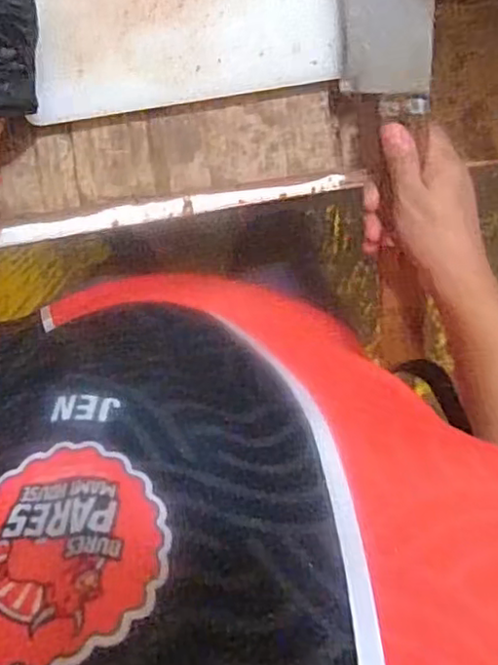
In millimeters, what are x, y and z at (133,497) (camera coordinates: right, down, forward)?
(-40, 50, 221)

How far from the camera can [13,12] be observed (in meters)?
0.362

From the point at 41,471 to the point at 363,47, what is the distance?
1.298 ft

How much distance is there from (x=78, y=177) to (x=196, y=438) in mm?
299

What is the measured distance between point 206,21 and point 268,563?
384 mm

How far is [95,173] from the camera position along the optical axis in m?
0.479

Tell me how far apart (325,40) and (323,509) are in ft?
1.207

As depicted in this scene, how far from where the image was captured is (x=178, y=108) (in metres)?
0.480

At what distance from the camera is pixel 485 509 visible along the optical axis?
26.1 centimetres

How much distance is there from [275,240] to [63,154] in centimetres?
40.4

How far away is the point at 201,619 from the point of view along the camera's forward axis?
0.199 metres

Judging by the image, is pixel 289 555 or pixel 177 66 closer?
pixel 289 555

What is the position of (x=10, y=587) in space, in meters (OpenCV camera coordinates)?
(-0.072, 0.071, 0.200)

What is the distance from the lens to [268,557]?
22.7cm

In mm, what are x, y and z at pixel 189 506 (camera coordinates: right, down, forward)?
(-22, 54, 228)

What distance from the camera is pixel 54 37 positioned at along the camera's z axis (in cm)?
41.9

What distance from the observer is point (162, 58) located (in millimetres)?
448

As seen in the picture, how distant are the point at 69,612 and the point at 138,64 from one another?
37.9 centimetres

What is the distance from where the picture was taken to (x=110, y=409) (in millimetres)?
249
